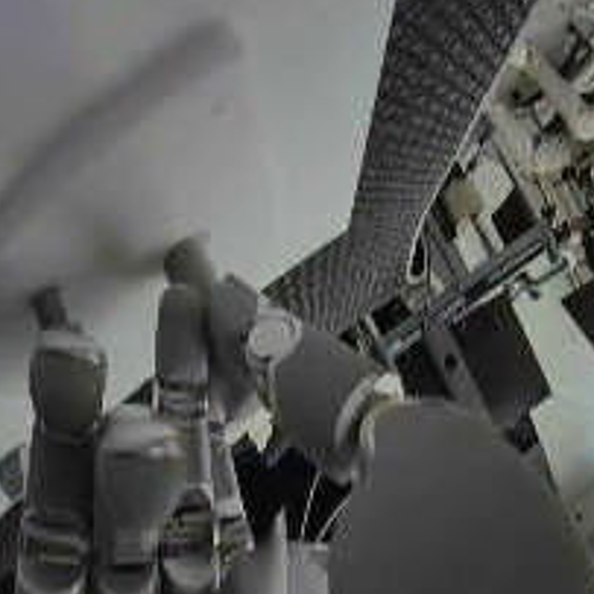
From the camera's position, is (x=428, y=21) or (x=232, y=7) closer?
(x=232, y=7)

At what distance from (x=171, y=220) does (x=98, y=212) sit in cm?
2.9

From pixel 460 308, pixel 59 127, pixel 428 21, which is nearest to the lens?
pixel 59 127

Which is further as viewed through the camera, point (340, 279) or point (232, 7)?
point (340, 279)

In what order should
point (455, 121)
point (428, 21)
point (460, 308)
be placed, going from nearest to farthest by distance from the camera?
1. point (428, 21)
2. point (455, 121)
3. point (460, 308)

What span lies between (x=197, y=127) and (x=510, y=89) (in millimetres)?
2819

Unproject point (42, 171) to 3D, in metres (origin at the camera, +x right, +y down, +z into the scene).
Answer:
(-0.053, -0.025, 0.075)

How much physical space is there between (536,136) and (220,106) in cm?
270.9

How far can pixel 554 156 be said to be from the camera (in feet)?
6.942

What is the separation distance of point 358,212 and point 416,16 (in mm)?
126

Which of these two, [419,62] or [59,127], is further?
[419,62]

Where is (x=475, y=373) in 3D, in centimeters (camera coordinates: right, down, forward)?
(54.1, 16.2, 111.5)

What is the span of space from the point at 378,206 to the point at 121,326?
6.79 inches

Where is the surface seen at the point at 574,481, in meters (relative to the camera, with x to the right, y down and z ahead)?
(2.572, 1.172, 2.886)

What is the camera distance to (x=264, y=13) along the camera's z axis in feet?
0.289

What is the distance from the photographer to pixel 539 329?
10.053 ft

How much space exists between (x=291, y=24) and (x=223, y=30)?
2.0cm

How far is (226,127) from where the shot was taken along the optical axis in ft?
0.355

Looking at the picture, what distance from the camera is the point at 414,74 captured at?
155mm

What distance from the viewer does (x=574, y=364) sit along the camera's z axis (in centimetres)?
294.0

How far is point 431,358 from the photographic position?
44.72 inches

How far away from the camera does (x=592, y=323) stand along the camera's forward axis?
8.089 ft

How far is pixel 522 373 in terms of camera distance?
1.073 meters
